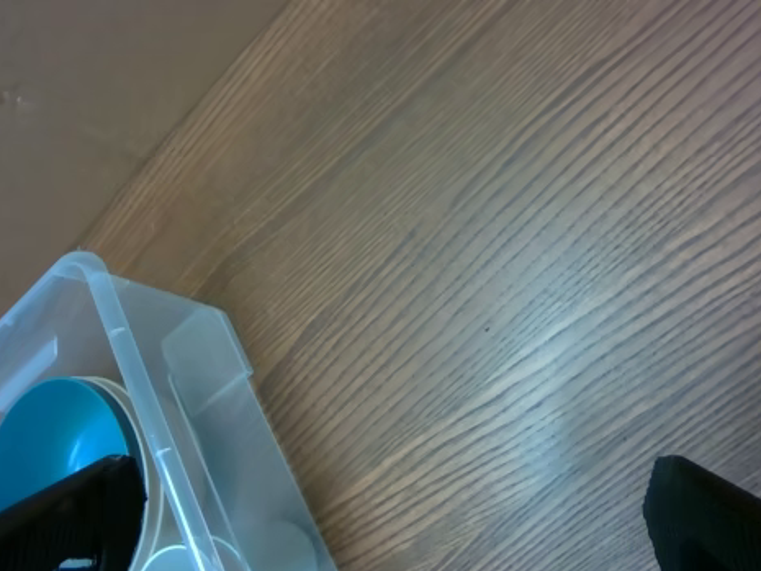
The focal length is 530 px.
The gap from the gripper tips to the blue bowl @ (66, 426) is around 435 mm.
From the end effector fingertips to the container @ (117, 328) it is 283 mm.
